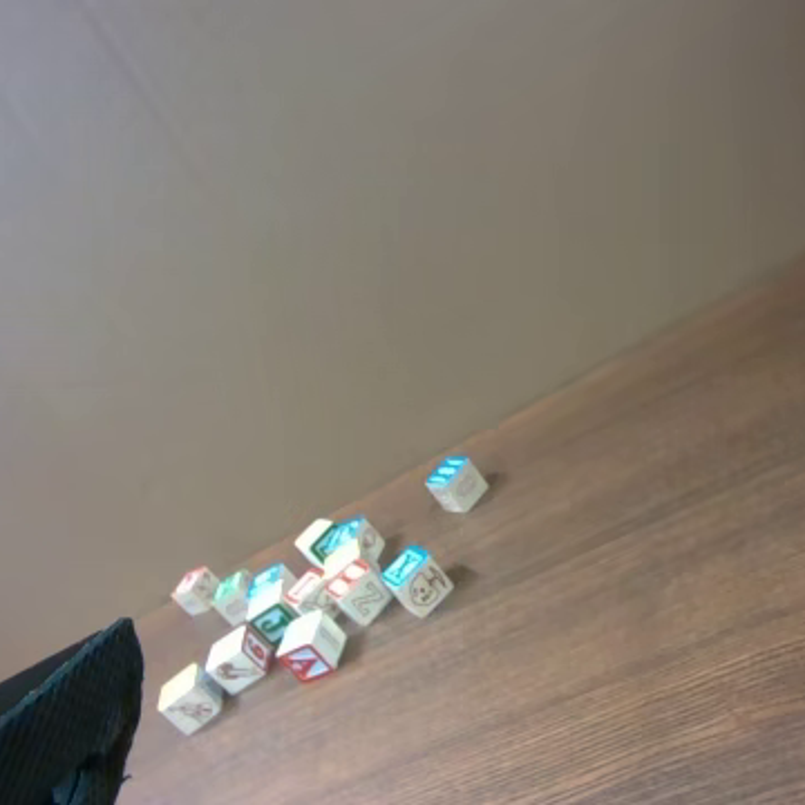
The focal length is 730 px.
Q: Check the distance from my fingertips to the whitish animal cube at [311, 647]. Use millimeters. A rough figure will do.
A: 407
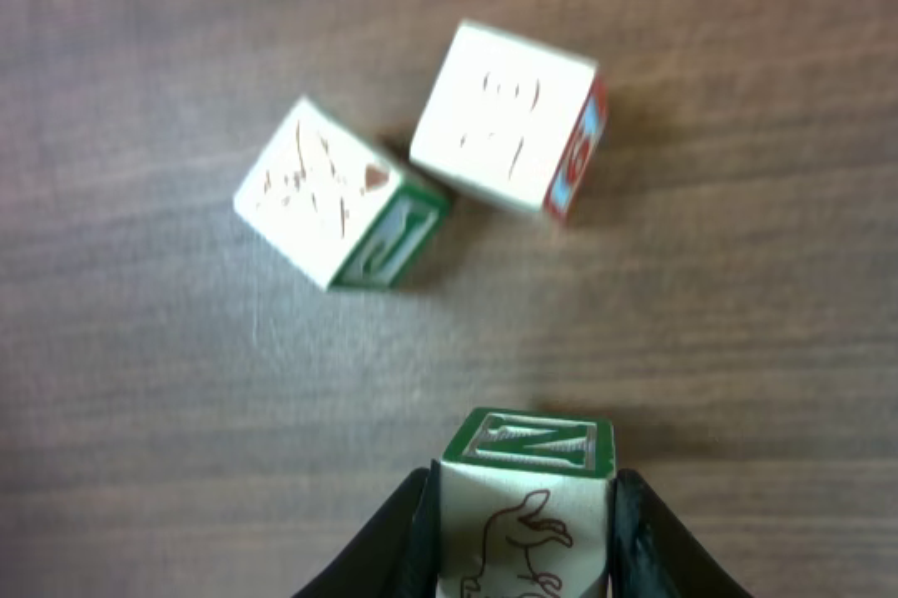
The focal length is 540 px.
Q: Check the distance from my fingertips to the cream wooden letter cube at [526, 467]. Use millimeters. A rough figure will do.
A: 10
